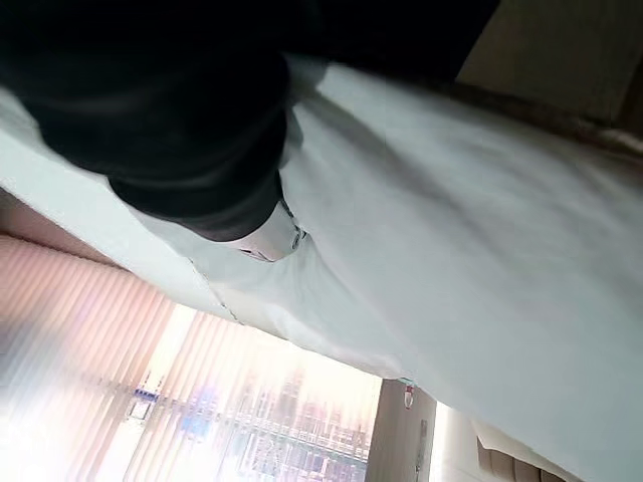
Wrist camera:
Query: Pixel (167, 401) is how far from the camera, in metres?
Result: 1.72
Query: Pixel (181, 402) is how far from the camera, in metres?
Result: 1.72
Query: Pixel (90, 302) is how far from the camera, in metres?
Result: 1.87
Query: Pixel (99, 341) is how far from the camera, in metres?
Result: 1.80
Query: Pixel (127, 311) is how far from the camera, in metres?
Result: 1.87
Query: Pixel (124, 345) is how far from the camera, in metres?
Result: 1.80
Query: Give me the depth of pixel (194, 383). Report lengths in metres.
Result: 1.76
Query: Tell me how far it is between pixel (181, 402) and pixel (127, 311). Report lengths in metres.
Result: 0.62
